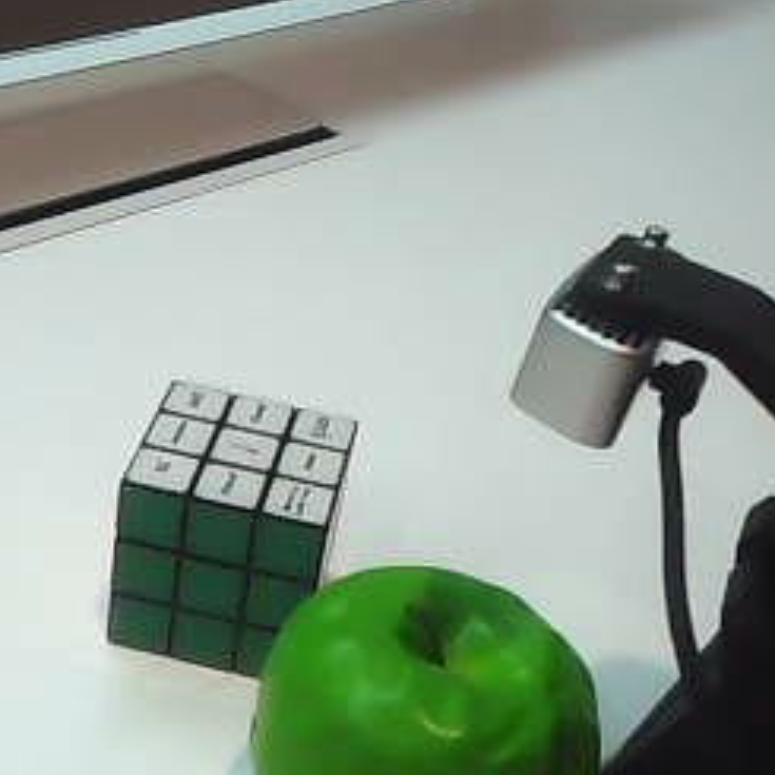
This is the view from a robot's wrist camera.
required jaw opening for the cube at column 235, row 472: 5.6cm.
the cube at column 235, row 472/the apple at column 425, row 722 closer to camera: The apple.
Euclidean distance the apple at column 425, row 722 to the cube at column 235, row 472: 10.9cm.
